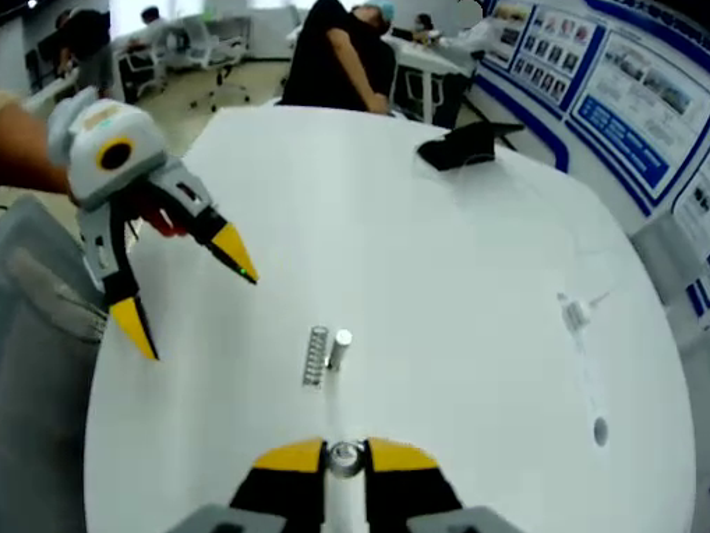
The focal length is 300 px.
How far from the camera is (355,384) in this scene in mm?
239

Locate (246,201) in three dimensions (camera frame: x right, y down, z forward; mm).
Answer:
(-139, -86, 355)

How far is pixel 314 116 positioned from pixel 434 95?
187.1 cm

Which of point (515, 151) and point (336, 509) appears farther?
point (515, 151)

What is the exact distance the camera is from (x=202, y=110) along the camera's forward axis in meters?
2.178

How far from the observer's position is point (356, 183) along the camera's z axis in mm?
419

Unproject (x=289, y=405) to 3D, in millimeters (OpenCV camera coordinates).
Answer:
(-54, 113, 217)

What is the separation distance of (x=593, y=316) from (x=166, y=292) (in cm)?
59.8

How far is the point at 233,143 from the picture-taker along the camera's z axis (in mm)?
445

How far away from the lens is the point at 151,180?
17.7 cm

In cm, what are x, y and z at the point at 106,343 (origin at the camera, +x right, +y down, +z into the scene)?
(-24.7, 6.8, 20.7)

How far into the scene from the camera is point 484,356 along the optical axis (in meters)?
0.279

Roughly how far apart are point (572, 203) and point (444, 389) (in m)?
0.665

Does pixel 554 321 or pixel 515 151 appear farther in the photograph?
pixel 515 151

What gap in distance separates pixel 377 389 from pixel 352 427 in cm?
4.1

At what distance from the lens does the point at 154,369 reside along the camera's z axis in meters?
0.207

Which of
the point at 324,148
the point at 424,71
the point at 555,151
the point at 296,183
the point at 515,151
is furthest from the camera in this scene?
the point at 515,151

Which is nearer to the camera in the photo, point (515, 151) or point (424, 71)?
point (424, 71)

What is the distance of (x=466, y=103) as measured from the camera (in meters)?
3.538

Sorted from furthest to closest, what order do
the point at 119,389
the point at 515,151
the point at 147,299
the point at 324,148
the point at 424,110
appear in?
the point at 515,151 > the point at 424,110 > the point at 324,148 > the point at 147,299 > the point at 119,389

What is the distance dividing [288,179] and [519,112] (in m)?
3.225

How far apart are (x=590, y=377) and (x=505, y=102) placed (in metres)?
3.476

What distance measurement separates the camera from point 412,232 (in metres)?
0.374
